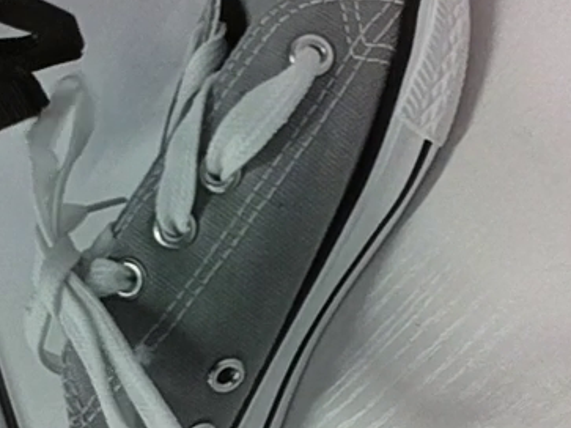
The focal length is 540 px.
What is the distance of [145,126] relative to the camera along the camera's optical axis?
0.735ft

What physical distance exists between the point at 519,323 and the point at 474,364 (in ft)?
0.05

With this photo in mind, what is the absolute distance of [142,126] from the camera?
22.5 centimetres

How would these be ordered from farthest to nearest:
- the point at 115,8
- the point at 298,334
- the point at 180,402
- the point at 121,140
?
the point at 115,8 > the point at 121,140 > the point at 298,334 > the point at 180,402

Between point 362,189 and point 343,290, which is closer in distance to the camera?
point 362,189

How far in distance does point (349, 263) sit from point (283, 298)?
26 mm

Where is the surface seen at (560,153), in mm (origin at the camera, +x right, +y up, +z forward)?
(69, 16, 124)

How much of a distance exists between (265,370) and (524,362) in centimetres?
6.3

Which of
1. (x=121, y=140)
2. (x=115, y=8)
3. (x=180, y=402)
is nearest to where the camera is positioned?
(x=180, y=402)

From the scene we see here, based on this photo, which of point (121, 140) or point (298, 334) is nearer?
point (298, 334)

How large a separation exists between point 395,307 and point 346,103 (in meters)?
0.06

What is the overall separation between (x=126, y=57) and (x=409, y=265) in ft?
0.57

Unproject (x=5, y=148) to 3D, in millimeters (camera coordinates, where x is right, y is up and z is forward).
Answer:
(-178, 44, 313)

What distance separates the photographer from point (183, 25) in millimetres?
223

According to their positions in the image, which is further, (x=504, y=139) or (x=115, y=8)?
(x=115, y=8)

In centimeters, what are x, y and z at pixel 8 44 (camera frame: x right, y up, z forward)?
(-9.6, 6.2, 16.8)

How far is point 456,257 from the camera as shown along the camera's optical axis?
13.6 centimetres

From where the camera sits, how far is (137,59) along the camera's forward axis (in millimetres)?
239

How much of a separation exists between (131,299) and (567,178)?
109mm

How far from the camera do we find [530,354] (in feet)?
0.39

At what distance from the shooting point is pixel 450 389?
0.13 m

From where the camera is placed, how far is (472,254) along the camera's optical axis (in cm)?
13.3

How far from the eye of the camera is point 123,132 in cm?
23.2
